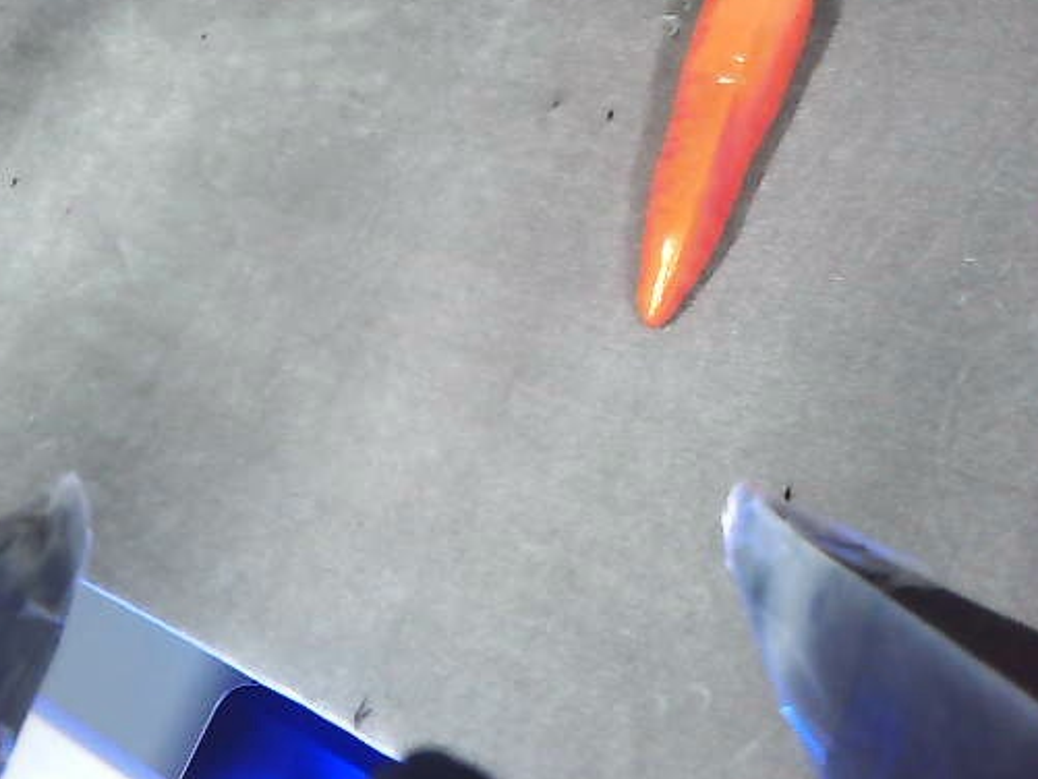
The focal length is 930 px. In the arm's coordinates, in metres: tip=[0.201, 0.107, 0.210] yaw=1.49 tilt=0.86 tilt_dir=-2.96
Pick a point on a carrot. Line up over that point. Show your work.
Carrot: pixel (728, 117)
Going straight down, the gripper lands at: (585, 667)
Error right in the image ≈ 0.068 m
Error up in the image ≈ 0.178 m
Image right, in the arm's axes = (cos(yaw), sin(yaw)) = (cos(1.49), sin(1.49)) = (0.081, 0.997)
Image up, in the arm's axes = (-sin(yaw), cos(yaw)) = (-0.997, 0.081)
Move = error right · image right + error up · image up = 0.068 · (0.081, 0.997) + 0.178 · (-0.997, 0.081) = (-0.172, 0.082) m
New position = tip + move = (0.201, 0.107) + (-0.172, 0.082) = (0.029, 0.189) m
Length of the move = √((-0.172)² + 0.082²) = 0.191 m
Lined up to begin with (within 0.02 m)? 0.191 ≥ 0.02, so no
